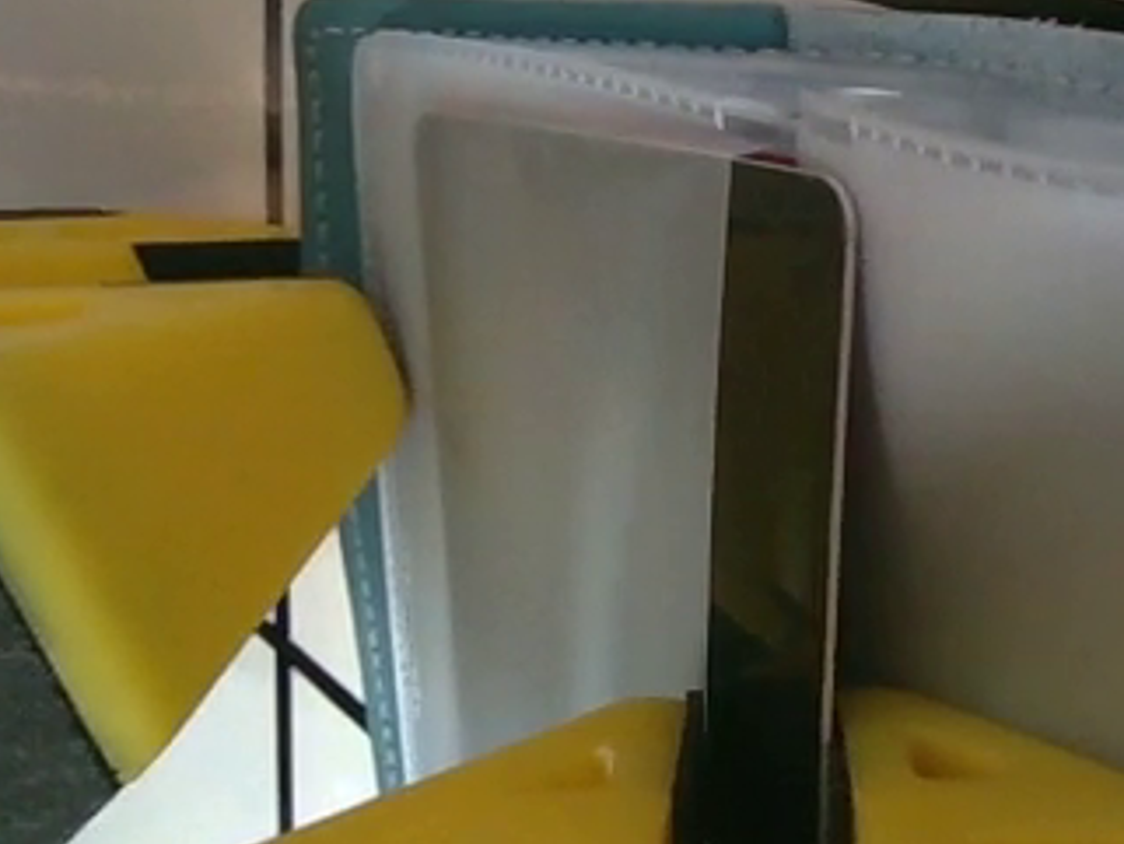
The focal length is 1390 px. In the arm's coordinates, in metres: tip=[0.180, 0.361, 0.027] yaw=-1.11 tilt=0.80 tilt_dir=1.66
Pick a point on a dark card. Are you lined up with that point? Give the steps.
Dark card: at (786, 418)
Spot straight below the gripper: (761, 767)
Gap right in the picture: about 0.004 m
Gap up in the picture: about 0.025 m
Picture right, in the arm's axes = (cos(yaw), sin(yaw)) = (cos(-1.11), sin(-1.11)) = (0.445, -0.896)
Picture up, in the arm's axes = (-sin(yaw), cos(yaw)) = (0.896, 0.445)
Move = gap right * picture right + gap up * picture up = 0.004 * (0.445, -0.896) + 0.025 * (0.896, 0.445) = (0.024, 0.008) m
Goal = tip + move = (0.180, 0.361) + (0.024, 0.008) = (0.204, 0.369) m
Distance to move = sqrt(0.024^2 + 0.008^2) = 0.025 m
Lined up (within 0.02 m)? 0.025 >= 0.02, so no
